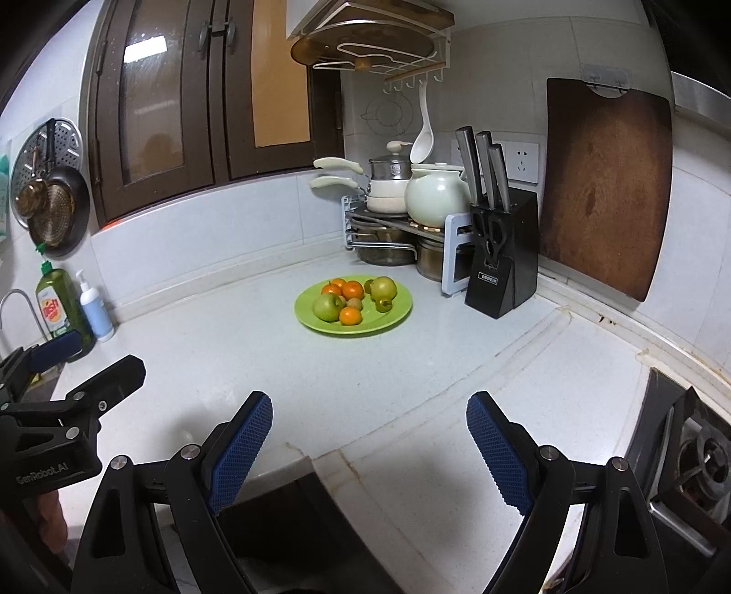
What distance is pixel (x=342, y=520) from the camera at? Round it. 22 cm
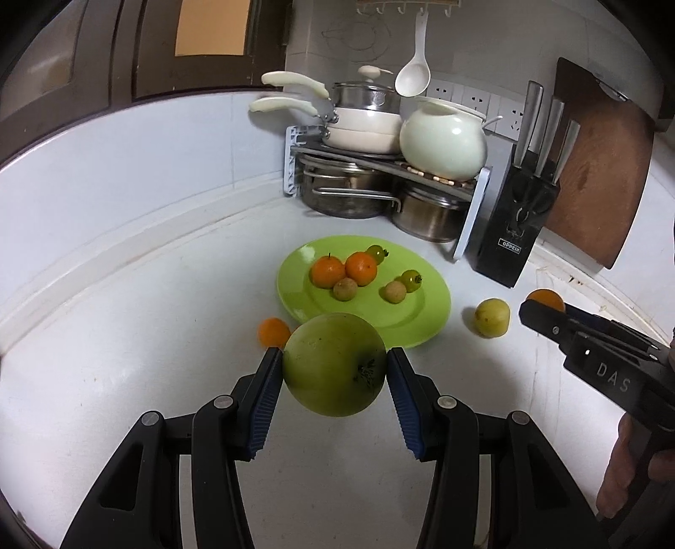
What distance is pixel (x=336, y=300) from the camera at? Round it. 31 cm
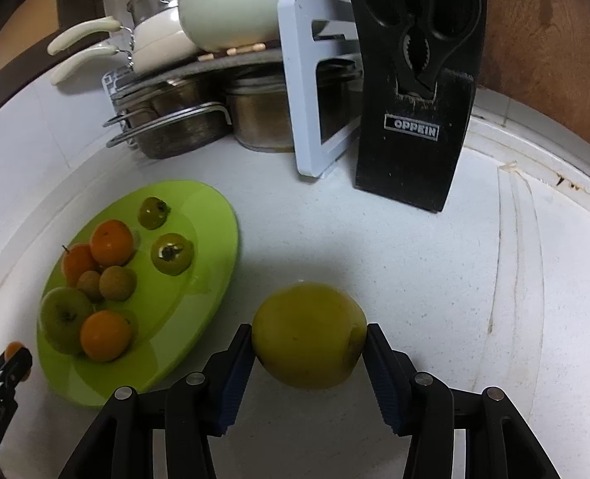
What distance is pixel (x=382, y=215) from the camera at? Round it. 20 cm
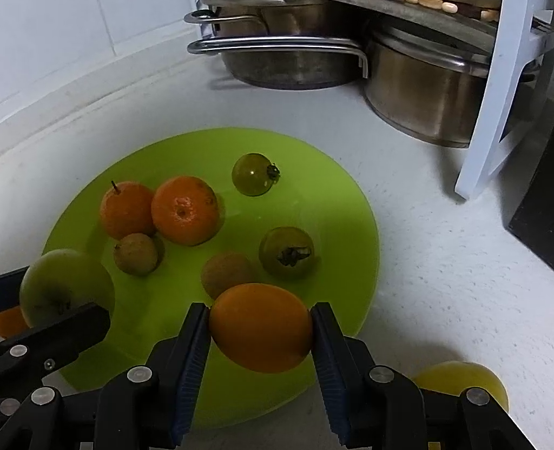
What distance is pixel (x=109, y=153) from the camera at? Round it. 30 cm
